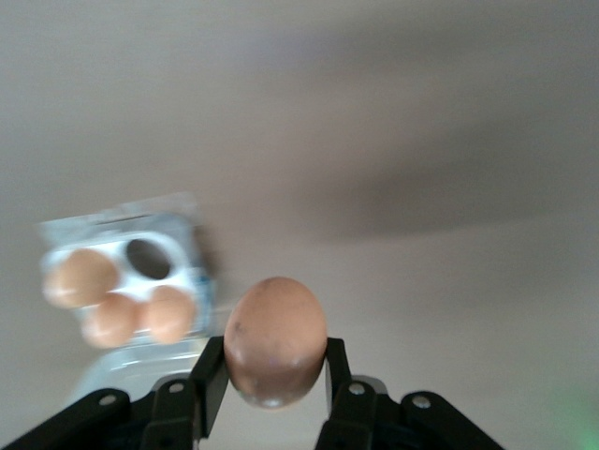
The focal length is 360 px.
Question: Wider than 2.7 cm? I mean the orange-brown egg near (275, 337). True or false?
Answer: true

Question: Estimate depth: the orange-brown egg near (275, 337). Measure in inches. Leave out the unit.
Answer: 5.4

